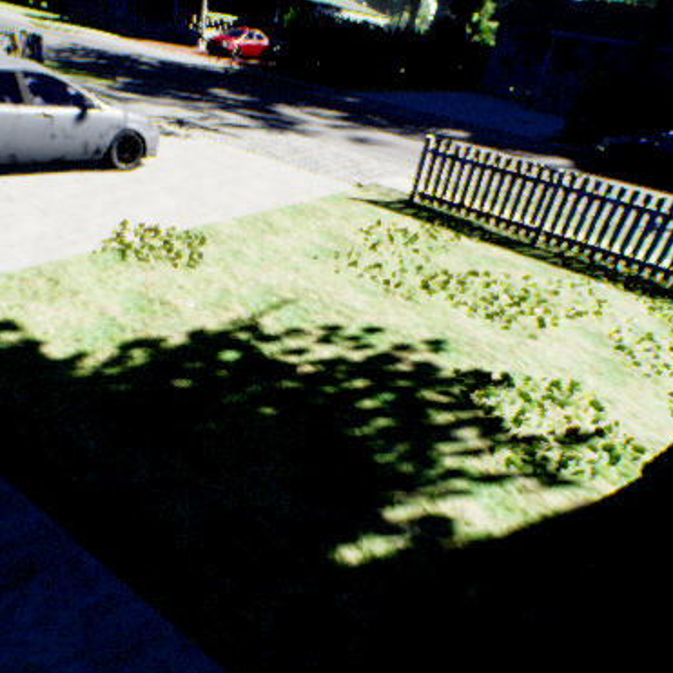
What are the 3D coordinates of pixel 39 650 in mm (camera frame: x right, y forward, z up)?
(-1504, 2668, -1589)

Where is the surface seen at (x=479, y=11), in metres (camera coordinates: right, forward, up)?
(14.14, 64.51, 33.07)

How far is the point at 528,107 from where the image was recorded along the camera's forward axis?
3972 cm

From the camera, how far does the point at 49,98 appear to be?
8.95 metres

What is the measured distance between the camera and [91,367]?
491 cm

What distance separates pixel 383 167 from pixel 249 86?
13.2 meters

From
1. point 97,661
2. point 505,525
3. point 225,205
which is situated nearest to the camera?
point 97,661

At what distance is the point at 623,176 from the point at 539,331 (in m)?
15.8

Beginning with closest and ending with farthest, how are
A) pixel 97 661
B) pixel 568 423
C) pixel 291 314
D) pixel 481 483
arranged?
pixel 97 661 → pixel 481 483 → pixel 568 423 → pixel 291 314

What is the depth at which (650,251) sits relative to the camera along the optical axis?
1053 cm

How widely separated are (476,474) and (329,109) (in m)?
20.7

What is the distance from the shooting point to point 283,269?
786 centimetres

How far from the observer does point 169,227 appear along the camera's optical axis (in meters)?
8.38

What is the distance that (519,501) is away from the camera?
15.2ft

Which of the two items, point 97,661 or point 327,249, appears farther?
point 327,249

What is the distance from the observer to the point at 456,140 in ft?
70.7

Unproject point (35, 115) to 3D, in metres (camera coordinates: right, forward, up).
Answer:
(-4.71, 8.75, 3.44)

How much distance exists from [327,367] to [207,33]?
127ft

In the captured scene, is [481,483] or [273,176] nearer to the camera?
[481,483]

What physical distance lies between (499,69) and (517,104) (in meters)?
3.98

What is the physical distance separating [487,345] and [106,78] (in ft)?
59.0

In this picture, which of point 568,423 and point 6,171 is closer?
point 568,423

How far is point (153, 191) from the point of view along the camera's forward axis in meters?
9.77
